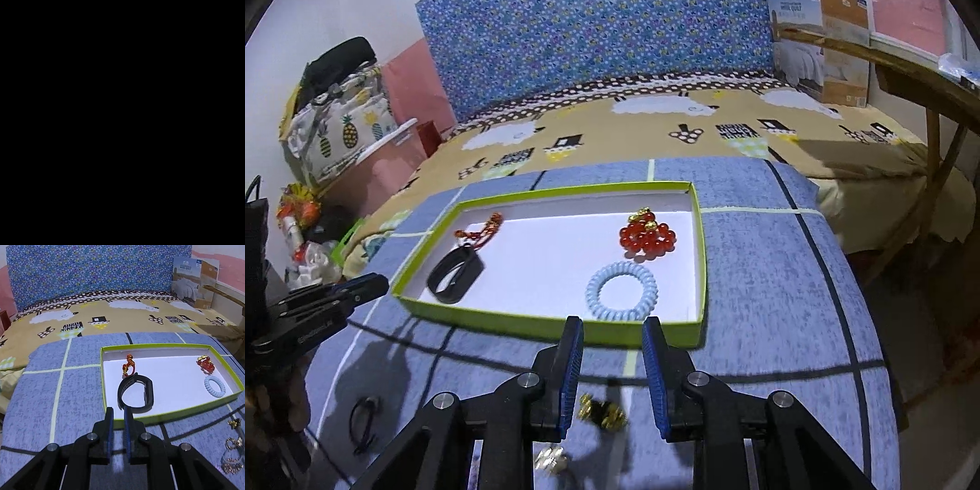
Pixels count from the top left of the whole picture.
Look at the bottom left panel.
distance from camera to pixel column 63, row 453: 0.058 m
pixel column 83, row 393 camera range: 0.206 m
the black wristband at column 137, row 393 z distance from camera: 0.208 m
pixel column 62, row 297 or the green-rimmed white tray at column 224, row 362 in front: the green-rimmed white tray at column 224, row 362
